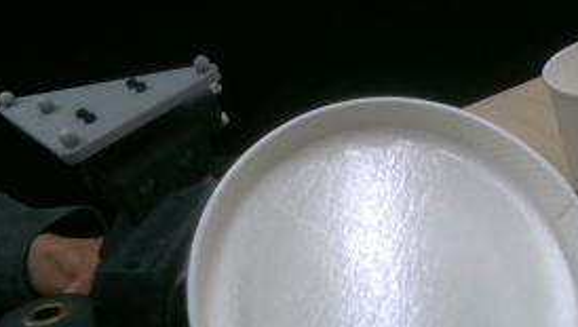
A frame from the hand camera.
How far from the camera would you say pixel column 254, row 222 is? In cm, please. ~8.1 centimeters
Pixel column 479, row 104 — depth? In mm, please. ~480 millimeters
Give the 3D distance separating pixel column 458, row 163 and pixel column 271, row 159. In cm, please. ~3.6 centimeters
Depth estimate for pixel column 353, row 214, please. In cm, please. ~8.4 centimeters
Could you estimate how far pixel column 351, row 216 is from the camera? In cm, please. ~8.4 centimeters
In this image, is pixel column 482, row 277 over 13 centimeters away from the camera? no
